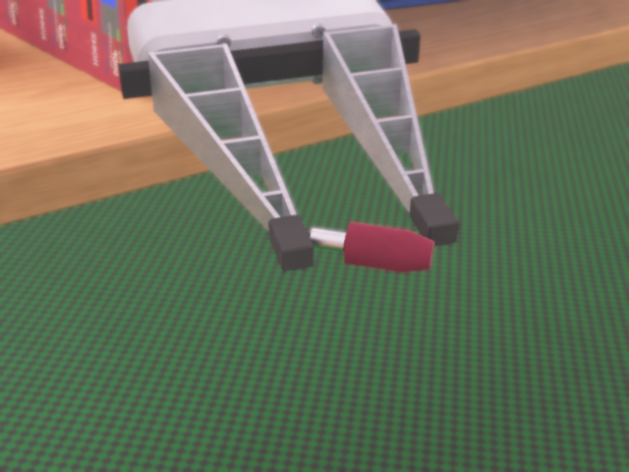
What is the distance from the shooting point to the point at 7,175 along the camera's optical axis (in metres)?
0.522

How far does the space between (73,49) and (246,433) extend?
115.3 cm

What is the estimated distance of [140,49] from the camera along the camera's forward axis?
358 mm

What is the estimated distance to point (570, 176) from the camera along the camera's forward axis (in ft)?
8.904

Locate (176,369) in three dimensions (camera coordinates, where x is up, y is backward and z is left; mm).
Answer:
(-241, -1885, 250)

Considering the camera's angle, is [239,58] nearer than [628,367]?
Yes

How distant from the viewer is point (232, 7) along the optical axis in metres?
0.375

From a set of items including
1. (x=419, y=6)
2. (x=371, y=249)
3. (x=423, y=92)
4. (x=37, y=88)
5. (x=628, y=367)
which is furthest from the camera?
(x=628, y=367)

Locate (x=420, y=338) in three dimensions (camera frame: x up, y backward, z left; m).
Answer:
(-0.197, -1.997, -0.203)

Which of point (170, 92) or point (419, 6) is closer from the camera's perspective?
point (170, 92)

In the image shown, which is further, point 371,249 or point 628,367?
point 628,367

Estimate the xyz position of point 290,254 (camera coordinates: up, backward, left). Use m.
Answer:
(-0.005, -0.276, 0.006)

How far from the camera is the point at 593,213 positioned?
2.515m

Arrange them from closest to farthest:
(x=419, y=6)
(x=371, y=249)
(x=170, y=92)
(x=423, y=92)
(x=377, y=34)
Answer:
(x=371, y=249)
(x=170, y=92)
(x=377, y=34)
(x=423, y=92)
(x=419, y=6)

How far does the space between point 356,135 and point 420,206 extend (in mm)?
59

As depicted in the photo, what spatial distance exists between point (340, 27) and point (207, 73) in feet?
0.167

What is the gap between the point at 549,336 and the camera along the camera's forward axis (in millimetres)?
2015

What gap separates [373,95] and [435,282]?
1.865 meters

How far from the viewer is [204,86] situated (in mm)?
360

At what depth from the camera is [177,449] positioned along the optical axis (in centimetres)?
168.2

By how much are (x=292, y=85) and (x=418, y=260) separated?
388 mm

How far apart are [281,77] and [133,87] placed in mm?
52

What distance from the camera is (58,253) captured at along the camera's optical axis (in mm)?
2267
